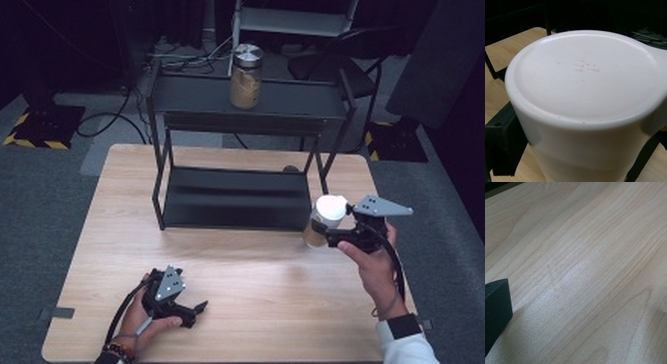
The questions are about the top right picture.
Between pixel column 638, row 26 and pixel column 496, row 79, the one that comes first in depth is pixel column 496, row 79.
In this image, the depth of pixel column 644, row 32 is roughly 1.96 m.
In terms of distance to the camera, between pixel column 658, row 31 and pixel column 525, row 159 the larger belongs to pixel column 658, row 31.
From where the picture was taken, pixel column 638, row 22 is about 1.91 m away.
Going straight from pixel column 638, row 22 to pixel column 496, row 79 covers 1.94 m.
